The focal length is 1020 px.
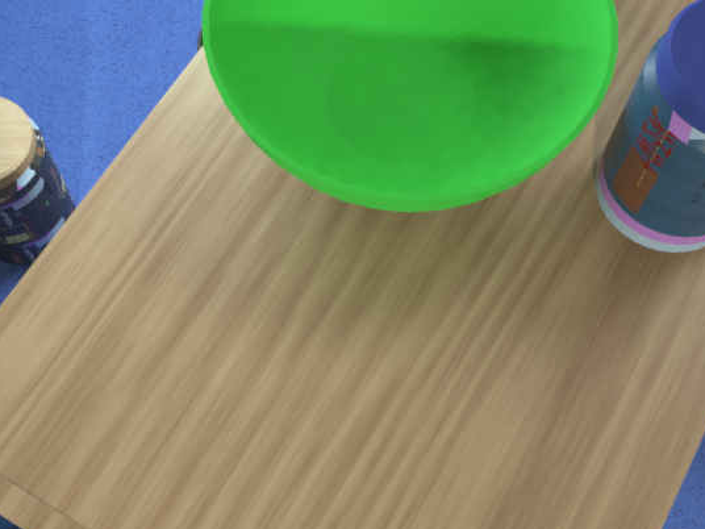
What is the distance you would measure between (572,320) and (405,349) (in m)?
0.076

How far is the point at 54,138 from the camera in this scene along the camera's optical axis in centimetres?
86.7

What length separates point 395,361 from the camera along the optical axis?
1.458 ft

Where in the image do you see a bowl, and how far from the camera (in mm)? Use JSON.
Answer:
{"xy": [411, 69], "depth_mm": 503}

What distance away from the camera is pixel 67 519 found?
41.3cm

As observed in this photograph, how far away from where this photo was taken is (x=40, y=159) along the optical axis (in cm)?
73.1

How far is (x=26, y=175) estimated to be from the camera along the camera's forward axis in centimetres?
72.3

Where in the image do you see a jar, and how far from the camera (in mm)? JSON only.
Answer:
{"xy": [691, 129], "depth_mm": 388}

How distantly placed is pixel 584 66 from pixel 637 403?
0.150 metres

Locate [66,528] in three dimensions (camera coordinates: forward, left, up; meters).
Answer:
(0.412, 0.116, -0.107)

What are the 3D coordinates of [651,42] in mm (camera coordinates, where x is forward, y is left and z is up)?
(517, -151, 112)

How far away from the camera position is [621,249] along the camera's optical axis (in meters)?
0.469

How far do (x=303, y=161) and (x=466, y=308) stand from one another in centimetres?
9.8

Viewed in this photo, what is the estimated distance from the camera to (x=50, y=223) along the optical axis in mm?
782

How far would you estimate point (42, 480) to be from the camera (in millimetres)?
420
